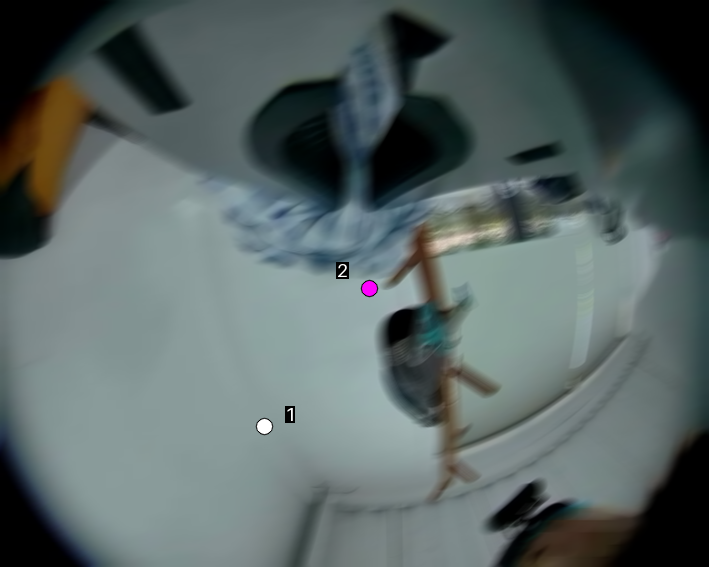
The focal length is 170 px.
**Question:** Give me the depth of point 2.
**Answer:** 28.7 inches

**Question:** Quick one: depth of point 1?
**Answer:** 30.5 inches

